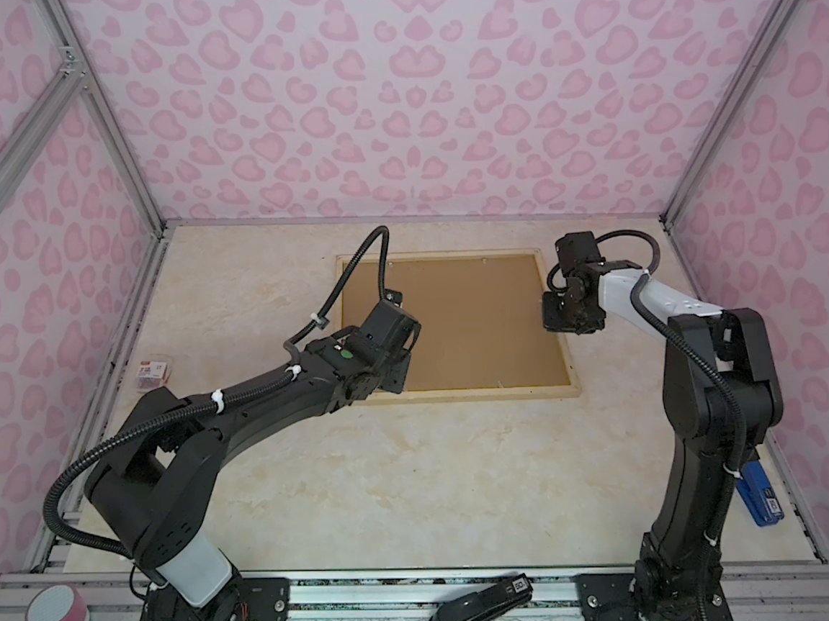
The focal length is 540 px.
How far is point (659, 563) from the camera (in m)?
0.661
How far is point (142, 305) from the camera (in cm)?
111.2
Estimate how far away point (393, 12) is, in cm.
91.5
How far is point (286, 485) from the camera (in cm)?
86.0
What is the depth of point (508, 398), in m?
0.947
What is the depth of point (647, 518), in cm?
83.2
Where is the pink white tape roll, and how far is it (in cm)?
(57, 615), 69.2 cm
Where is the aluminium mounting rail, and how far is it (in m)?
(810, 610), 0.747 m
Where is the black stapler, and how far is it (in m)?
(461, 613), 0.692 m
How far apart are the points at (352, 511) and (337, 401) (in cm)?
31.0
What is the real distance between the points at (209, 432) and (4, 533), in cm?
57.7
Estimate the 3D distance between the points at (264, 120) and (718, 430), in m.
0.900
